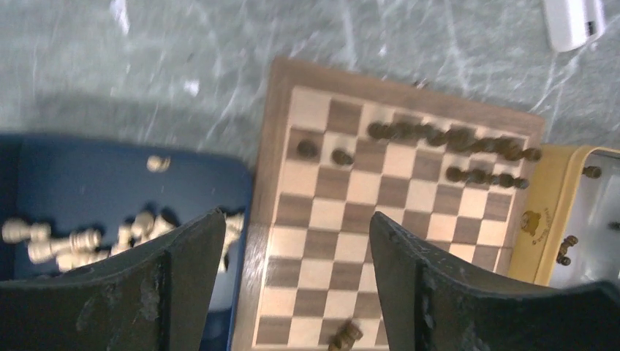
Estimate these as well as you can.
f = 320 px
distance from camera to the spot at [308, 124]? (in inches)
10.8 in
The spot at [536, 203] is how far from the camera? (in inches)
13.6 in
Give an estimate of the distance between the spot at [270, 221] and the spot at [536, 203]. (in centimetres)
29.2 cm
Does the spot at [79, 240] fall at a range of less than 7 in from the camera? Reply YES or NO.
NO
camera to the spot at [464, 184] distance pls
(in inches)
12.5 in
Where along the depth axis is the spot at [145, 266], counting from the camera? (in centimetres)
8.0 cm
